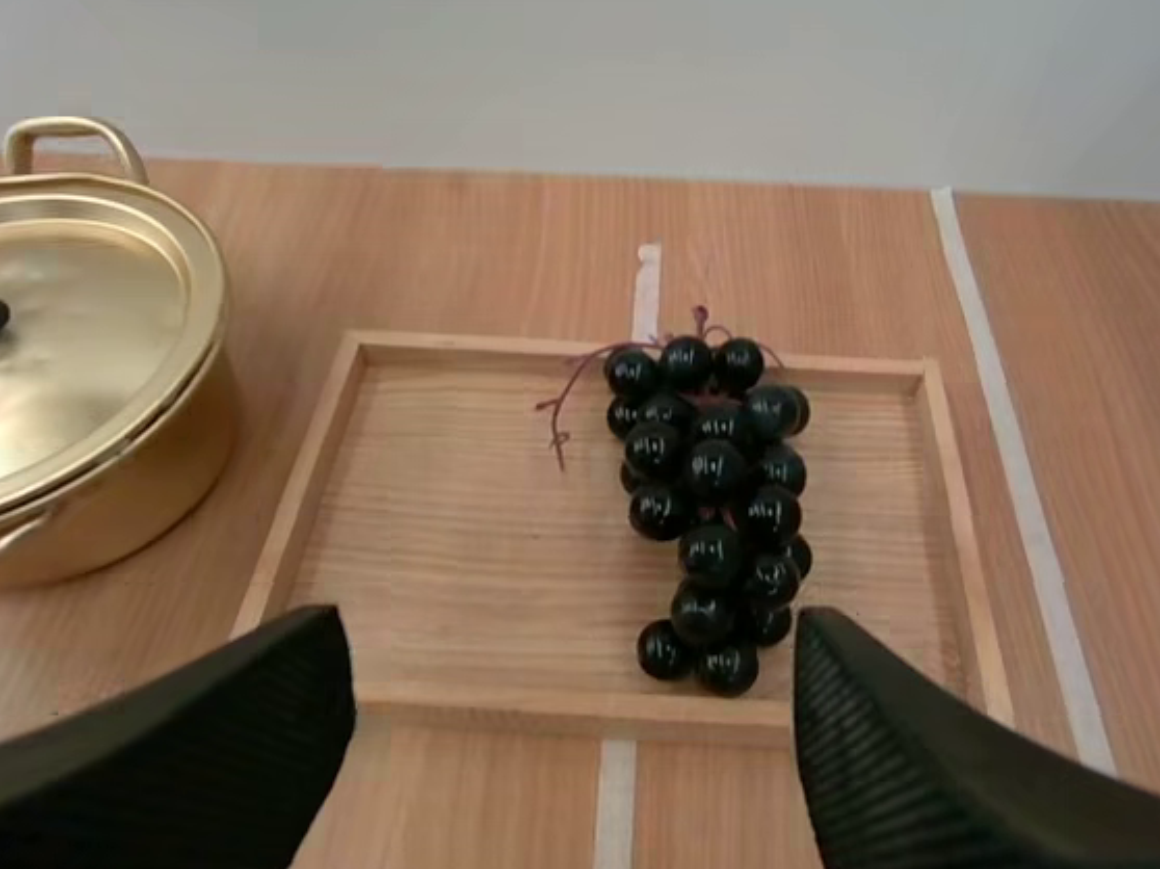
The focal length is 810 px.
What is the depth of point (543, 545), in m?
0.31
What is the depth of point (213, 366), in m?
0.28
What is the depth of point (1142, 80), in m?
0.40
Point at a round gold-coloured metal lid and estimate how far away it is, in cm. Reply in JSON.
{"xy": [109, 279], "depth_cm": 30.1}
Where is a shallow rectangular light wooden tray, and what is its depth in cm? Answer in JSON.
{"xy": [493, 581], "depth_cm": 30.1}
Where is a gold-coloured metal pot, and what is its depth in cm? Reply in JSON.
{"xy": [113, 396], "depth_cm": 27.0}
